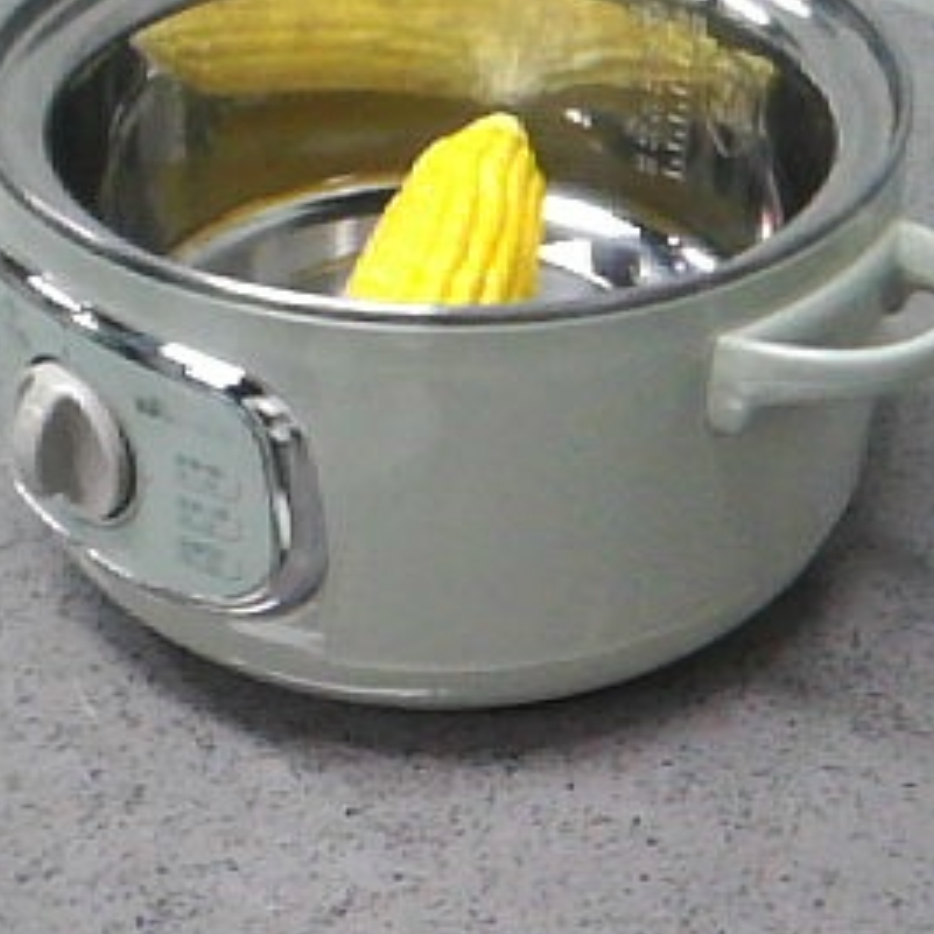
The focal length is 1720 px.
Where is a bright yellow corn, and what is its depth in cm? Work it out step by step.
Pixel: (463, 225)
Endpoints: (386, 208), (540, 208)
Size in pixels = 540 − 386 = 154 px
True size ≈ 4.4 cm
Distance from the camera = focal length × true size ÷ size in pixels = 1720 × 4.4 ÷ 154 = 49.1 cm
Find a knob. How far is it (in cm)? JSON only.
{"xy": [75, 456], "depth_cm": 40.5}
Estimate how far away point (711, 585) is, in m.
0.43
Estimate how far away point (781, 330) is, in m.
0.38
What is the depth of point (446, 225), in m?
0.48
